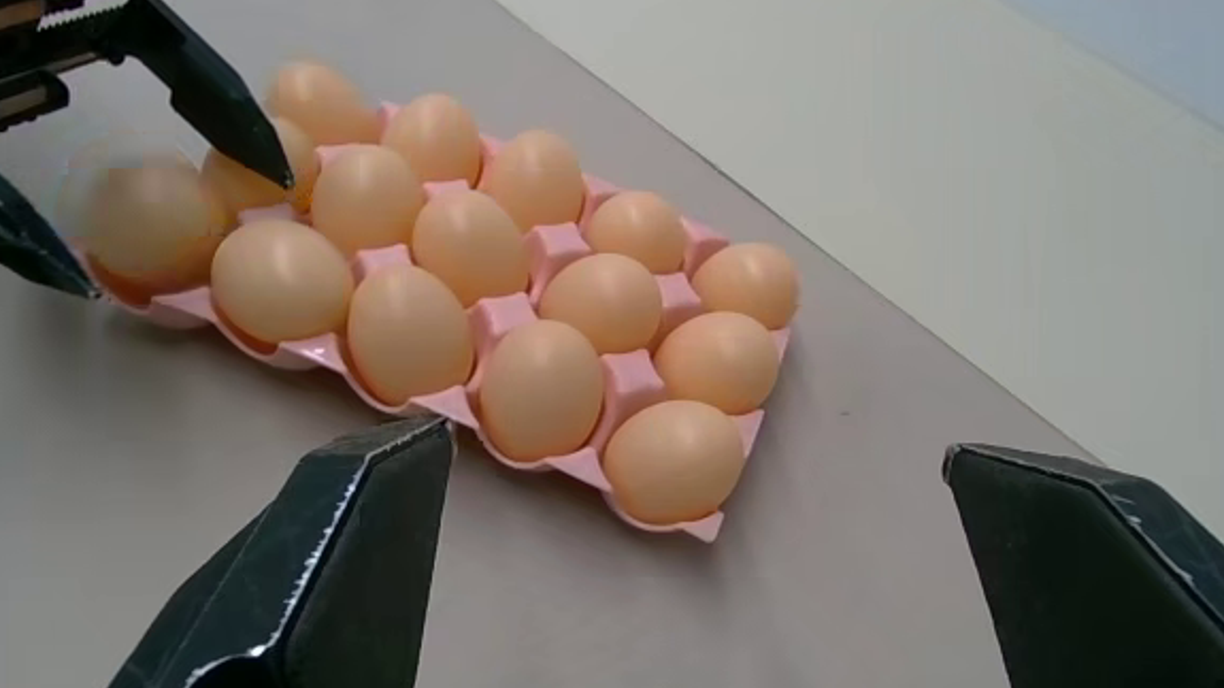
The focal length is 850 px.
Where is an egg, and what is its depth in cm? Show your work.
Location: (541, 386)
Opposite edges: (541, 320), (541, 456)
Apparent span = 456 − 320 = 136 px
Physical span ≈ 4.3 cm
Depth = focal length × physical span ÷ apparent span = 850 × 4.3 ÷ 136 = 26.9 cm
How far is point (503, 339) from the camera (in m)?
0.266
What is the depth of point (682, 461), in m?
0.256
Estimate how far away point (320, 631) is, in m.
0.062
